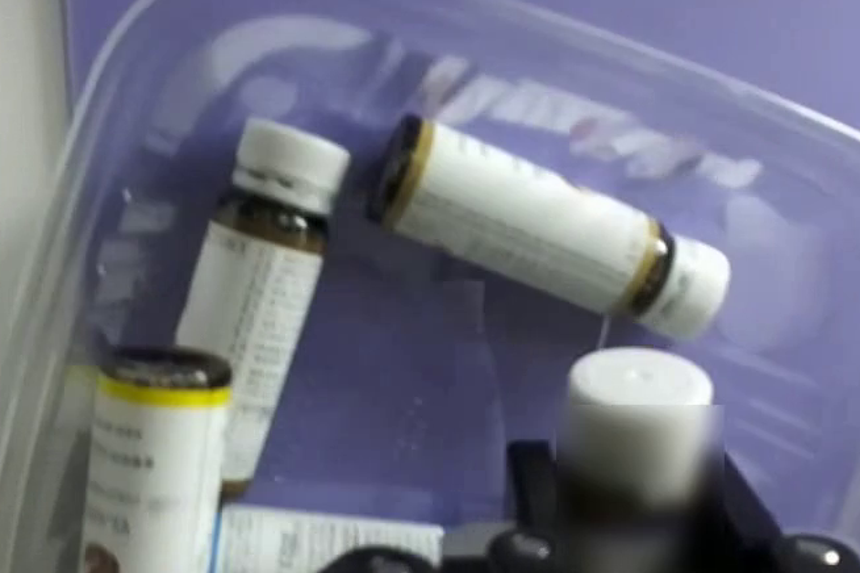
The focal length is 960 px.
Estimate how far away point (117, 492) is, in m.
0.18
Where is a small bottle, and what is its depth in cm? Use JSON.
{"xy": [264, 243], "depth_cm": 18.5}
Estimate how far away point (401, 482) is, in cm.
23.2
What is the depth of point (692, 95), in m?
0.22
